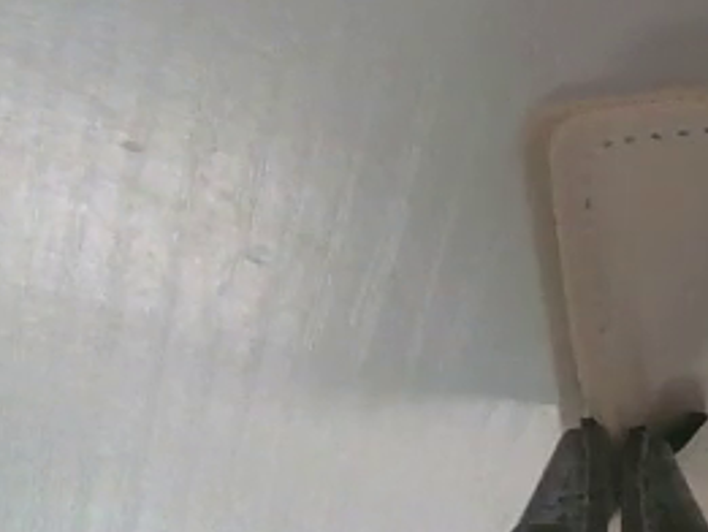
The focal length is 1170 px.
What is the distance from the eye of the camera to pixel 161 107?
0.144 m

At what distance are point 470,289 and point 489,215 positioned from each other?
0.41 inches

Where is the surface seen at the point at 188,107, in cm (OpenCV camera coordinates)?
(-1.8, -1.8, 14.3)

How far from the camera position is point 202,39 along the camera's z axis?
140 millimetres

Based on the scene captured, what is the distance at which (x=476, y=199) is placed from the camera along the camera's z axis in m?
0.146

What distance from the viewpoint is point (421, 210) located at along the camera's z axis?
0.147 metres

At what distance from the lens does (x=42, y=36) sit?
14.1 centimetres

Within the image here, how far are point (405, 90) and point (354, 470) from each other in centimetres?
5.4

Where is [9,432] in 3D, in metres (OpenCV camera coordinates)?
(-0.043, 0.022, 0.163)

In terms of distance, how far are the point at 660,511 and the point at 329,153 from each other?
2.42 inches

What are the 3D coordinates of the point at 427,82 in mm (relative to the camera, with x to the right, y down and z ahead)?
(9, -21, 140)

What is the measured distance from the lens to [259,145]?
0.475ft

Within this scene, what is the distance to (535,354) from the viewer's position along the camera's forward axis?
0.155m

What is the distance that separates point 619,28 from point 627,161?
0.057ft

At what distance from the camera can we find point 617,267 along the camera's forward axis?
13.4 centimetres

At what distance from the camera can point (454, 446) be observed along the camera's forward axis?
16.2 centimetres

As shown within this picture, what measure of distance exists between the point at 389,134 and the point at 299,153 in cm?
1.1
